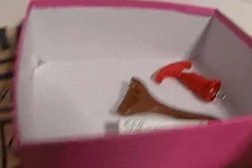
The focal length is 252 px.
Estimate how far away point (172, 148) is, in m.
0.179
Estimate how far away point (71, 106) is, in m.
0.301
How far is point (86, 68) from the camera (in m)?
0.361
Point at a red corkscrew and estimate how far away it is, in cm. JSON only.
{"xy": [189, 82], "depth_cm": 37.4}
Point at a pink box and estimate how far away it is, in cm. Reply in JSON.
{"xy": [164, 155], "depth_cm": 18.3}
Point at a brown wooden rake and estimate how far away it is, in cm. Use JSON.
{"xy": [152, 106], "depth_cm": 31.9}
